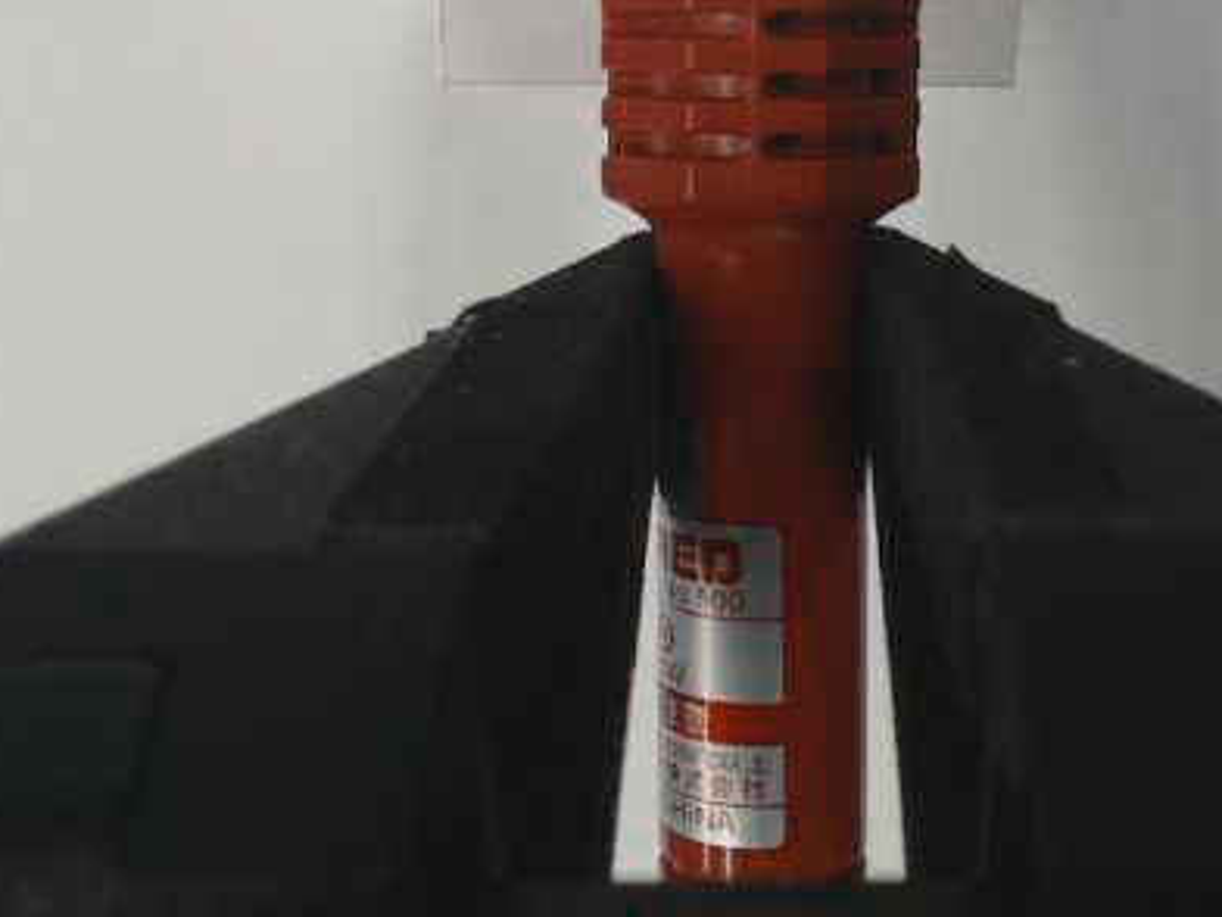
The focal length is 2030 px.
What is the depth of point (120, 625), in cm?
7.7
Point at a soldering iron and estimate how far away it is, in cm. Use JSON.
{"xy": [752, 447], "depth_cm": 15.0}
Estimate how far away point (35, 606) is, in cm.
7.7
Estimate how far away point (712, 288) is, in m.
0.151
